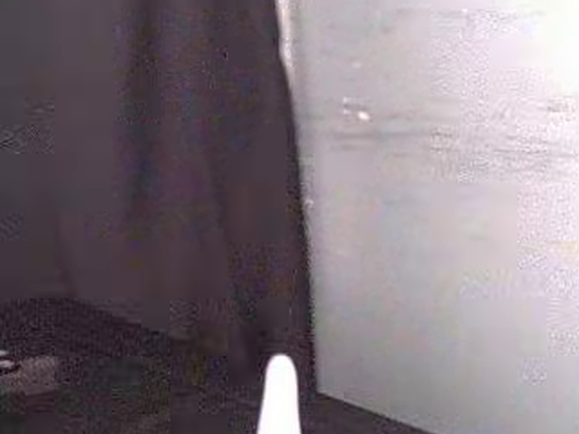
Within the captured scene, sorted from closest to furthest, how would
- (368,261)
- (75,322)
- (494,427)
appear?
1. (75,322)
2. (494,427)
3. (368,261)

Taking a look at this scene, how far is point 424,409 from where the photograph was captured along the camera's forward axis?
90.6 cm

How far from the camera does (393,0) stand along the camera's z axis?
0.795m

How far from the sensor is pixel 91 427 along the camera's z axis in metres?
0.551

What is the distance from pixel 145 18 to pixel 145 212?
0.235 metres

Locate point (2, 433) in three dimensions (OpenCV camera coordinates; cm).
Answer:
(-22.7, 17.2, 54.6)

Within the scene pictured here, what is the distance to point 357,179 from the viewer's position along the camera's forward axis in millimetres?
887

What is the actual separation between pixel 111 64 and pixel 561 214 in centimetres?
51.7

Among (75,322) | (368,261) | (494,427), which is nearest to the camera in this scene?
(75,322)

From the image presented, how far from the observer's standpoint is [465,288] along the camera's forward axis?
2.709 feet

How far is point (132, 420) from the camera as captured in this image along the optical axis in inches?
22.09

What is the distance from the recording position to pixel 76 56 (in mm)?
795

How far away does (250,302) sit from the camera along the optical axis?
943 mm

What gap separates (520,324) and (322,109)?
0.341 meters

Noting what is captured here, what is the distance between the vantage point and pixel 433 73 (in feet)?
2.583

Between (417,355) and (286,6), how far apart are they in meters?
0.459

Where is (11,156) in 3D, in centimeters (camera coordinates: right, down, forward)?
(-31.5, -6.9, 78.4)

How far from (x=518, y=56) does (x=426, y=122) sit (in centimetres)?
12.3

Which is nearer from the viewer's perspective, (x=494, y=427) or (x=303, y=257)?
(x=494, y=427)

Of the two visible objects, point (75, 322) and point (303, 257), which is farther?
point (303, 257)

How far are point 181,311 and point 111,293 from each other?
0.322 feet

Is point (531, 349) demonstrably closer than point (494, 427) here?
Yes

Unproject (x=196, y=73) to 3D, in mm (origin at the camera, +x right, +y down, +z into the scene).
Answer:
(-114, -175, 860)
